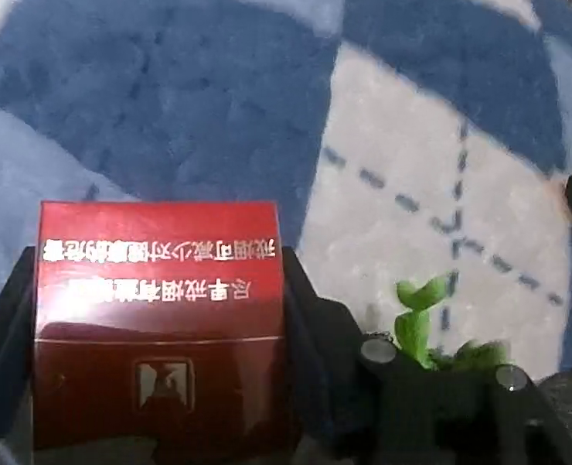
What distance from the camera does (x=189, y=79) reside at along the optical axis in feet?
0.51

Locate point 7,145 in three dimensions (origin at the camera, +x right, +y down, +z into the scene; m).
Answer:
(-0.087, -0.026, 0.128)

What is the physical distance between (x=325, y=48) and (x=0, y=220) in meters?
0.13

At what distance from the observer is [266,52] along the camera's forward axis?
167 millimetres

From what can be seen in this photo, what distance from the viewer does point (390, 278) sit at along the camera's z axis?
0.499ft

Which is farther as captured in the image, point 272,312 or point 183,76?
point 183,76

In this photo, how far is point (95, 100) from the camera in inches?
5.57

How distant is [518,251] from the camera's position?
17.2 cm

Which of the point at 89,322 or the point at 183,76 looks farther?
the point at 183,76

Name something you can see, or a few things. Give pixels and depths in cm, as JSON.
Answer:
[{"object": "dark red box", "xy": [160, 324], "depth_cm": 9.7}]

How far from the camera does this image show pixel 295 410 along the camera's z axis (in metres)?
0.10

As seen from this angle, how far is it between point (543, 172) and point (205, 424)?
174mm

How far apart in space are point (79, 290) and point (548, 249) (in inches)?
6.93

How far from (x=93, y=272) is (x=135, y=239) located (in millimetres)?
12

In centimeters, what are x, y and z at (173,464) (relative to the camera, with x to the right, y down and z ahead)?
(-2.0, 5.0, 9.0)

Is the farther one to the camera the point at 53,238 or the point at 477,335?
the point at 477,335

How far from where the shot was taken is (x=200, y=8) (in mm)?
166

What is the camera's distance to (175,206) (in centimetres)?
10.5
